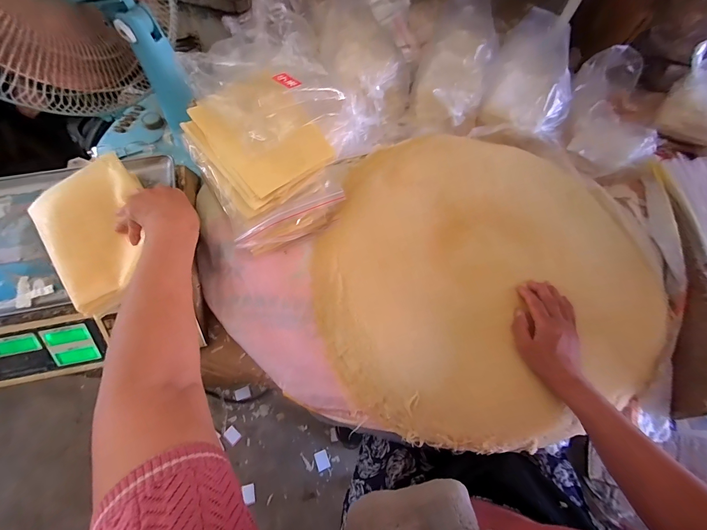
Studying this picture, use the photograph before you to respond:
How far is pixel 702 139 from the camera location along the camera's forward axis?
0.65m

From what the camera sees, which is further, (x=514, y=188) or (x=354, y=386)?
(x=514, y=188)

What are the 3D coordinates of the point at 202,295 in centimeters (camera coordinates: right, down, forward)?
(-25.7, 5.2, 51.1)

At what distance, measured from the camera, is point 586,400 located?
1.257 feet

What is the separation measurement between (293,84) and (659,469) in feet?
2.25

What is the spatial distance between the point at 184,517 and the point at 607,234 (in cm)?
67.9

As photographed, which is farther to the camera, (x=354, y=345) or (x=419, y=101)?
(x=419, y=101)

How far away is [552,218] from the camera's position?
21.21 inches

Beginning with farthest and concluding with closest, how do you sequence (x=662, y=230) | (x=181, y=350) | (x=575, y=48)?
(x=575, y=48), (x=662, y=230), (x=181, y=350)

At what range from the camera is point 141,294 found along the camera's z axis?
27.9 cm

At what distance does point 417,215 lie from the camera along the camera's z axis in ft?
1.71

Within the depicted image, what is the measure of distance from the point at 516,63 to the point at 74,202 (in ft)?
2.70

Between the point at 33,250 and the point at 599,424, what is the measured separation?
838 millimetres

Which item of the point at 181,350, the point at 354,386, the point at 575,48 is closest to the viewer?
the point at 181,350

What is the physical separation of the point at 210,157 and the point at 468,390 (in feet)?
1.72

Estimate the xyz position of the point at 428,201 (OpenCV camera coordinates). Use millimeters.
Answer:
(133, -112, 532)

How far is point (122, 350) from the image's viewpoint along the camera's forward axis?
0.798 feet

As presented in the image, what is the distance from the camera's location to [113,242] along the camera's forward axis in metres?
0.42

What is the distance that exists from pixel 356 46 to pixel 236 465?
3.535 feet

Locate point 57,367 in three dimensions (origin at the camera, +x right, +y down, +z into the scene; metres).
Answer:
(-0.463, 0.161, 0.471)

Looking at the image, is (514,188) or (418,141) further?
(418,141)

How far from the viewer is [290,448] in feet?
2.83

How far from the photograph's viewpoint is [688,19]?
0.73 m
